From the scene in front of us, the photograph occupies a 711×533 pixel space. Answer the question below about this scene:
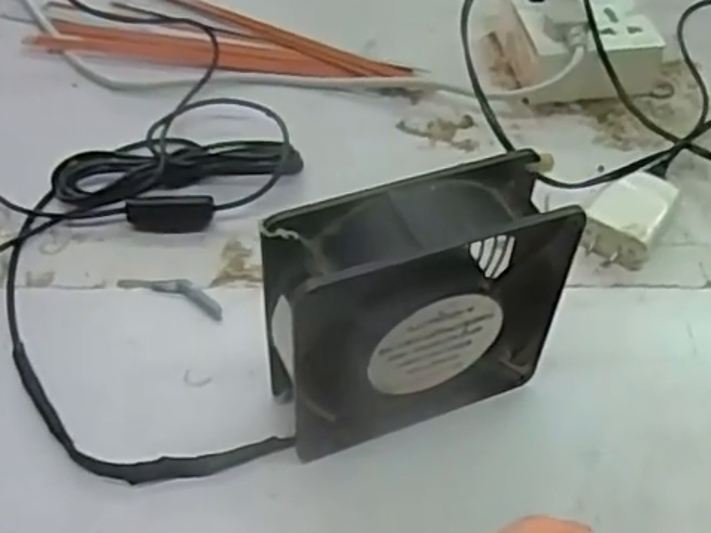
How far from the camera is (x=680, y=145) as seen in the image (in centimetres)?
49.4

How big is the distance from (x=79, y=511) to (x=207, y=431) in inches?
2.44

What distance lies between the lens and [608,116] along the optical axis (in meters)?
0.54

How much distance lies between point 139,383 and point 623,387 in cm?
23.0

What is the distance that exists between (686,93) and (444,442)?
1.050 ft

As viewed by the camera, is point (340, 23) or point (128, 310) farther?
point (340, 23)

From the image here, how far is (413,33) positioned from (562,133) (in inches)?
5.25

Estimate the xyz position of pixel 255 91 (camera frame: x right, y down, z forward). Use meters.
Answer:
(-0.063, -0.111, 0.535)

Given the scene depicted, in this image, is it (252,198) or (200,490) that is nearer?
(200,490)

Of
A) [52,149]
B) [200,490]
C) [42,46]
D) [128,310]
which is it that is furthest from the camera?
[42,46]

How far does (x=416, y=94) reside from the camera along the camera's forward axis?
0.54 m

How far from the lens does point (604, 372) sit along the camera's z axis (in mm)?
406

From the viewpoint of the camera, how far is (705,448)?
15.02 inches

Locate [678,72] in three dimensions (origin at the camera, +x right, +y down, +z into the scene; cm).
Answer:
(22.3, -13.4, 57.1)

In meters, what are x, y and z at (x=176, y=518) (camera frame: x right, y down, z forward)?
(-0.074, 0.105, 0.351)

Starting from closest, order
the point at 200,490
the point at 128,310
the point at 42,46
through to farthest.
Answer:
the point at 200,490, the point at 128,310, the point at 42,46

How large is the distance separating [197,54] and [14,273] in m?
0.21

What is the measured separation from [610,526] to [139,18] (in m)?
0.46

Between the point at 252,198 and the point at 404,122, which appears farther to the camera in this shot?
the point at 404,122

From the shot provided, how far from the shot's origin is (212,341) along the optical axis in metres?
0.41

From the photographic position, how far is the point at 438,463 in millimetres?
379

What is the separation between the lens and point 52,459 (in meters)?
0.37

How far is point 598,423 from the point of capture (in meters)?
0.39
